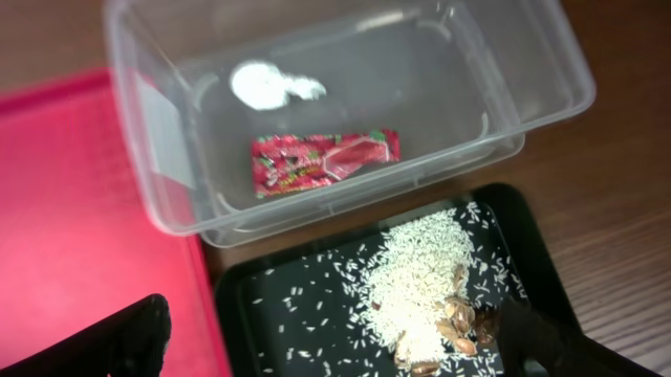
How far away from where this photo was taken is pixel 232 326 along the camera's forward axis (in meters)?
0.274

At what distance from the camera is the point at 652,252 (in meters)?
0.325

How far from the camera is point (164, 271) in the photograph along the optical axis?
30.2 cm

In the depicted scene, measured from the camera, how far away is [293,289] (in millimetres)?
303

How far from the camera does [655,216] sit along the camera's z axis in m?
0.334

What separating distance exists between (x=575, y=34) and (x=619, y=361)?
43.5cm

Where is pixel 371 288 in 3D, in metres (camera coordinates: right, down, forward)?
(0.035, 0.091, 0.306)

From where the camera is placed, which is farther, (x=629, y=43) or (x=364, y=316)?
(x=629, y=43)

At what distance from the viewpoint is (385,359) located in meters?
0.293

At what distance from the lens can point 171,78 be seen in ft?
1.073

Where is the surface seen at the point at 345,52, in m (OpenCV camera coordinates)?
(0.014, -0.141, 0.355)

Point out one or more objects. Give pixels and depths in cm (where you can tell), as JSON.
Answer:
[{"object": "small crumpled white tissue", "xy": [266, 86], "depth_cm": 31.7}, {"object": "crinkled red snack wrapper", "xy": [326, 158], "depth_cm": 31.4}, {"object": "shallow black tray", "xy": [272, 304], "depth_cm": 29.9}, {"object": "beige rice scraps", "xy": [413, 278], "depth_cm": 30.8}, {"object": "clear plastic tub", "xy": [545, 63]}]

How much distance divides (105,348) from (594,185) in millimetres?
413

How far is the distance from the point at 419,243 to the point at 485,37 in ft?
0.721

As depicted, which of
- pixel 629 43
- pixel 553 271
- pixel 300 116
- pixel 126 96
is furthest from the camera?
pixel 629 43

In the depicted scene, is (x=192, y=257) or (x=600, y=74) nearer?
(x=192, y=257)

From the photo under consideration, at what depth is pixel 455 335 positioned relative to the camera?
297 mm

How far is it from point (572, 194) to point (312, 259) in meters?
0.265
